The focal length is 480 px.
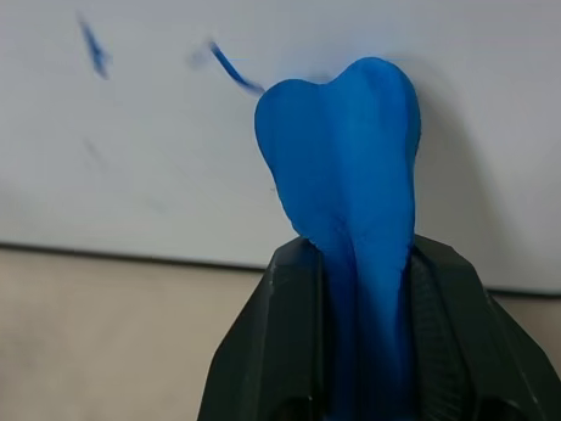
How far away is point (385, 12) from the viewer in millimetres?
84

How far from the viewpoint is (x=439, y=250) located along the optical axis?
82mm

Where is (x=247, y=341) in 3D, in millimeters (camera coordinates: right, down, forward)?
(-5, 18, 68)

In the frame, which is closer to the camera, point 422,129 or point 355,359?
point 355,359

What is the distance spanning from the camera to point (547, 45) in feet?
0.27

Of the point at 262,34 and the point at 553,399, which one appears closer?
the point at 553,399

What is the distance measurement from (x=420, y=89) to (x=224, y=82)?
1.59 inches

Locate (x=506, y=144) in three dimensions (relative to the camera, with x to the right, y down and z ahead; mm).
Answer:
(47, -14, 98)

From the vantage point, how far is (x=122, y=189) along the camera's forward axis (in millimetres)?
133

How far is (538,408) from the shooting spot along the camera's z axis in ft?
0.19

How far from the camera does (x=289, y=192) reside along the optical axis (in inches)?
3.53

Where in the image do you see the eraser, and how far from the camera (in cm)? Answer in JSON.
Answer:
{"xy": [346, 173], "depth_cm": 8.6}

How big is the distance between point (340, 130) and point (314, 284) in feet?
0.10

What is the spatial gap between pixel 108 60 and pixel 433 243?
7.6 cm

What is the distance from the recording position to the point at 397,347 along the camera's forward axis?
7.6 centimetres

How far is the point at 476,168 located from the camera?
10.4 cm

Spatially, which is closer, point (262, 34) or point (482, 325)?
point (482, 325)

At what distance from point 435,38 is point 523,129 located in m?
0.03
